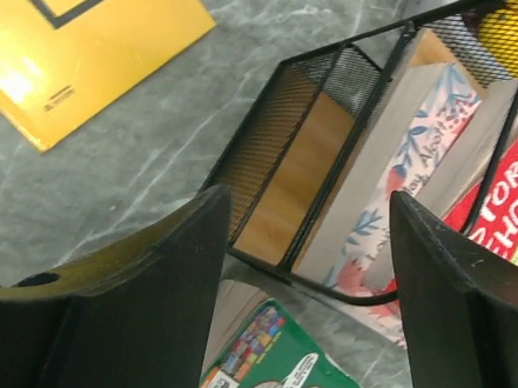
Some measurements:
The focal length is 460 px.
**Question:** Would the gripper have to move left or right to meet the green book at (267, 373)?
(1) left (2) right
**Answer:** 1

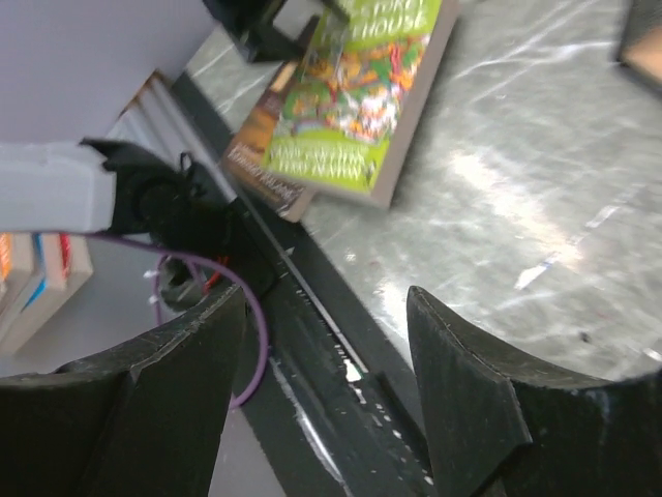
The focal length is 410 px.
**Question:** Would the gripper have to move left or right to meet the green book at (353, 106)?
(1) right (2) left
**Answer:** 1

